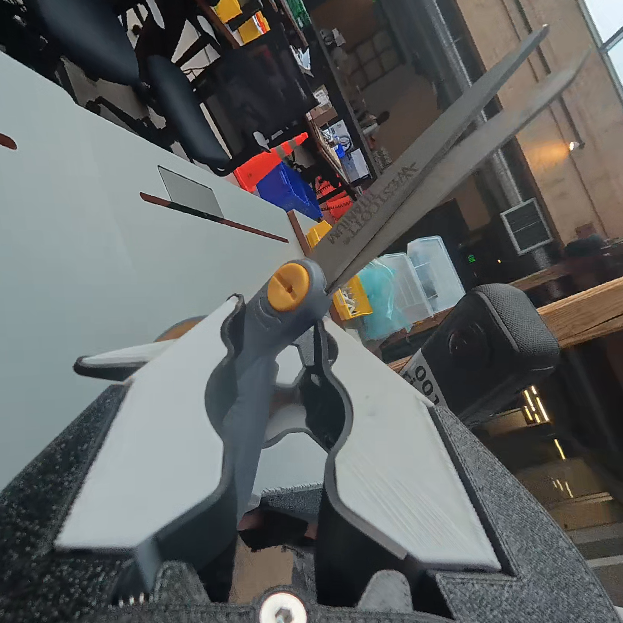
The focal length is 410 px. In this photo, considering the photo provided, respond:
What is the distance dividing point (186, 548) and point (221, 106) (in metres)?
2.619

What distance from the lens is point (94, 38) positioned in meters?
1.477

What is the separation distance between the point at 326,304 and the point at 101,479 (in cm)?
8.8

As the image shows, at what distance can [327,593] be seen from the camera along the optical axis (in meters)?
0.184

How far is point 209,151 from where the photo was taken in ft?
6.860

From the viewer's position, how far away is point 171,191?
3.189 feet

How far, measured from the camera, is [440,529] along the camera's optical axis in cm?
6.5

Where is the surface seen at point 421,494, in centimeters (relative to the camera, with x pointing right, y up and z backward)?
(1.9, -3.3, -7.1)

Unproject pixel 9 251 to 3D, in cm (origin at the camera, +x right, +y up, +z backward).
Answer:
(-36.6, 7.0, -47.0)

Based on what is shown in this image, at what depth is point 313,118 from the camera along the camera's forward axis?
411.0 cm

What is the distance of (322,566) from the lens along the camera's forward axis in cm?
16.4

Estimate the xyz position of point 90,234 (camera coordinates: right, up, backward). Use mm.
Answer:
(-345, 116, -616)

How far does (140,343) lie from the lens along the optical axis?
61.6cm

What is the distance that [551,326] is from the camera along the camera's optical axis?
1.835 meters
